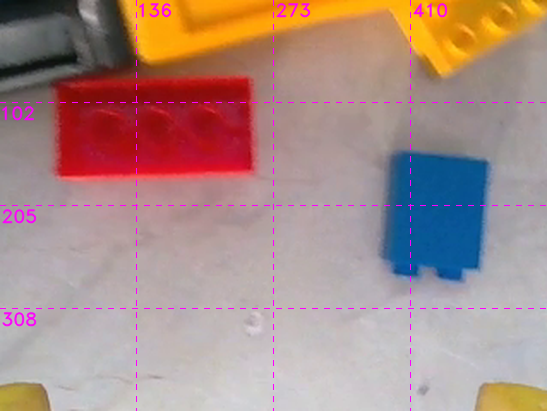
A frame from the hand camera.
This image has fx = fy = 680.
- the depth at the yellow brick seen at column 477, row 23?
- Roughly 227 millimetres.
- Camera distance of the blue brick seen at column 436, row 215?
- Roughly 231 millimetres.
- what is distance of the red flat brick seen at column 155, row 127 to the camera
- Roughly 217 millimetres.
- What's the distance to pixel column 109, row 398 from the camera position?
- Roughly 237 millimetres.
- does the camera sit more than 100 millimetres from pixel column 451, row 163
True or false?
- True.
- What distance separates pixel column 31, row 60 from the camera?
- Roughly 200 millimetres.
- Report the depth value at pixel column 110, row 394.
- Roughly 237 millimetres.
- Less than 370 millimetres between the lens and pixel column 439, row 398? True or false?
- True.
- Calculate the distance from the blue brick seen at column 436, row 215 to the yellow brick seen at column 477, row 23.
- Roughly 67 millimetres.
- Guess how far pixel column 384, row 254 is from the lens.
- Roughly 239 millimetres.
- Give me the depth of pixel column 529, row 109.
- Roughly 250 millimetres.
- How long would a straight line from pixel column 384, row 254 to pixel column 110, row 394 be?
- Roughly 108 millimetres.
